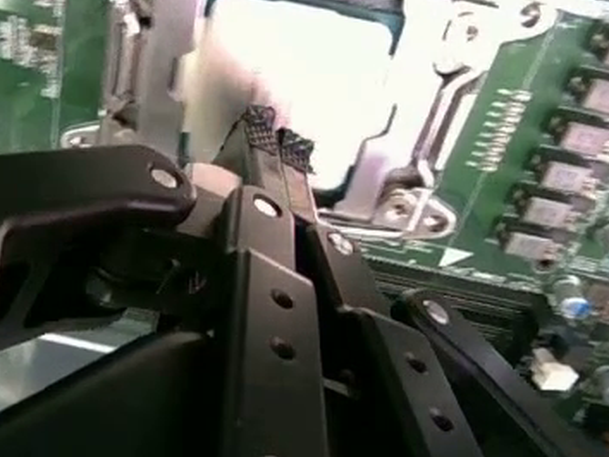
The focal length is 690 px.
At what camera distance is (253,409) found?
7.0 cm

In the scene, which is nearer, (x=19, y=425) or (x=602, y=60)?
(x=19, y=425)

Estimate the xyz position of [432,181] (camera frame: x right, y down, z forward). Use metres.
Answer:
(0.030, -0.012, 0.171)

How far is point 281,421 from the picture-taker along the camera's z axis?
71 millimetres

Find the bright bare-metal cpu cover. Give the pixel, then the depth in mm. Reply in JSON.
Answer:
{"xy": [145, 30], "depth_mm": 147}

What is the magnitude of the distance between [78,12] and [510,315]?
5.43 inches

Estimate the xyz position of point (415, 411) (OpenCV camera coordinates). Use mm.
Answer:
(13, 22, 85)

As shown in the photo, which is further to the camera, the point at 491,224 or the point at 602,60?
the point at 491,224

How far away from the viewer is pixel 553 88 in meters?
0.16

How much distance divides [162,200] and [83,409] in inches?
1.66

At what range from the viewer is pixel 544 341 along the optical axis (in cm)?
18.9

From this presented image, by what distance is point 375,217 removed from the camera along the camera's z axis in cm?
17.5

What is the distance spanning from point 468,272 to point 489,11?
0.239ft

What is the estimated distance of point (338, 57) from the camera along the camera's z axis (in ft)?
0.49

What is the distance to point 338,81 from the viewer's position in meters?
0.15

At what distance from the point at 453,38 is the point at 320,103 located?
31 millimetres

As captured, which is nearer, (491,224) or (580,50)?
(580,50)

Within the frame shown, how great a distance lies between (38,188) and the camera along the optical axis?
0.09 metres
